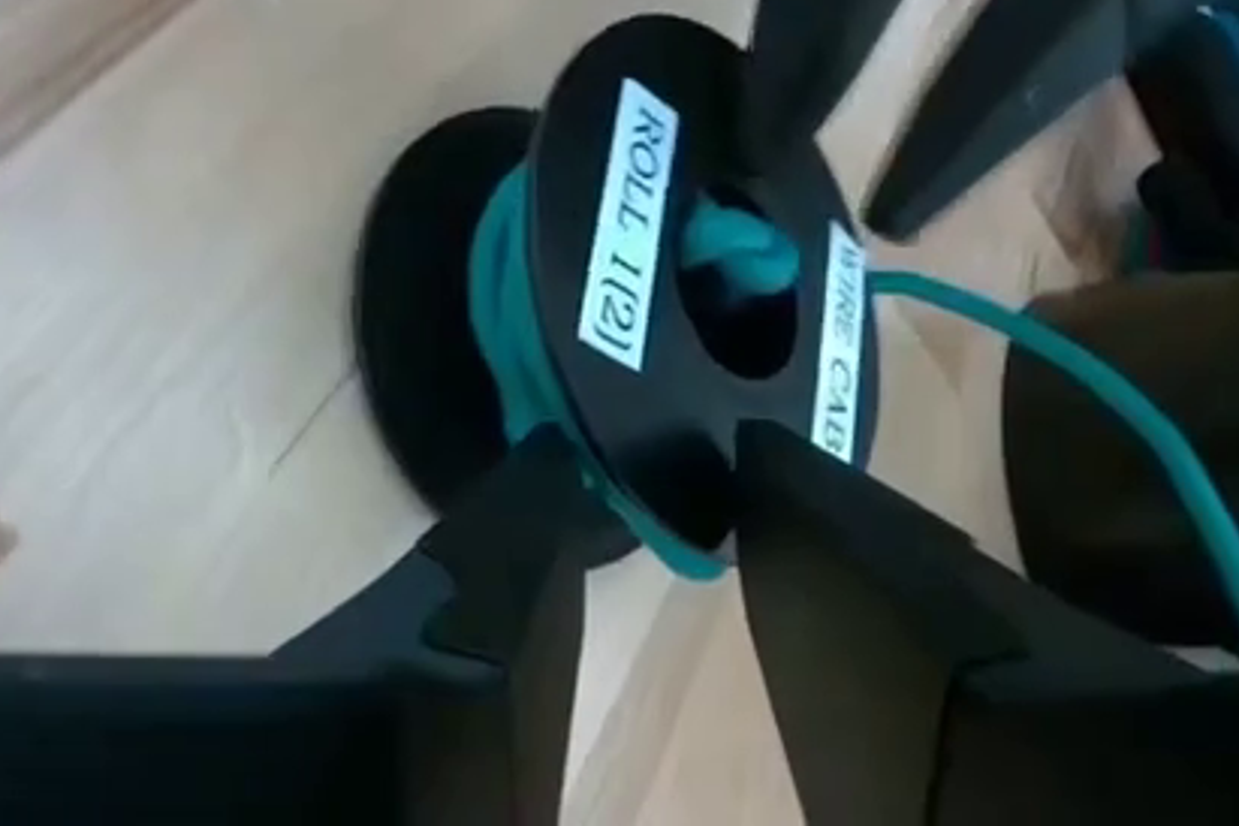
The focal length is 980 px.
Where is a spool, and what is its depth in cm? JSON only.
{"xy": [664, 393], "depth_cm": 10.3}
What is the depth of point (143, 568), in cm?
10.0
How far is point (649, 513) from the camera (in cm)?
9.7
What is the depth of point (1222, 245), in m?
0.27
